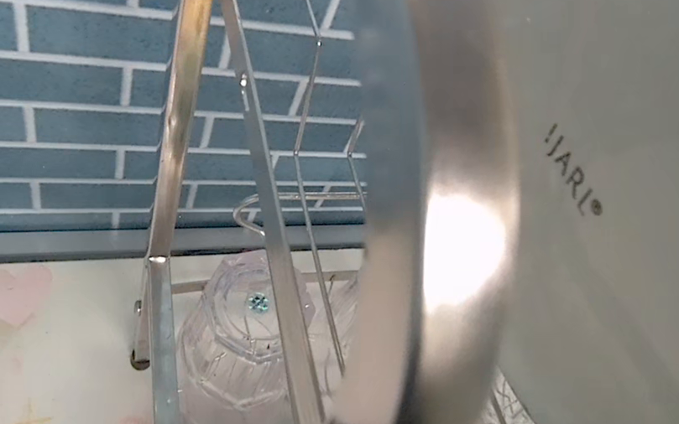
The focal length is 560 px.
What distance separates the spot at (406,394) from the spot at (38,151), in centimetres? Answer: About 41.3 cm, straight-line.
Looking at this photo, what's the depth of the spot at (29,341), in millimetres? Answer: That's 412 mm.
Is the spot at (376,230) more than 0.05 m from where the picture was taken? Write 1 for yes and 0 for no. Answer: 1
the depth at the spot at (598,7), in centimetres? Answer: Roughly 10.5 cm from the viewpoint.
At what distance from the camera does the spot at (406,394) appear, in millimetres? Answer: Somewhere near 64 mm.
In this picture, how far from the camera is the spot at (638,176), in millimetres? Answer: About 105 mm.
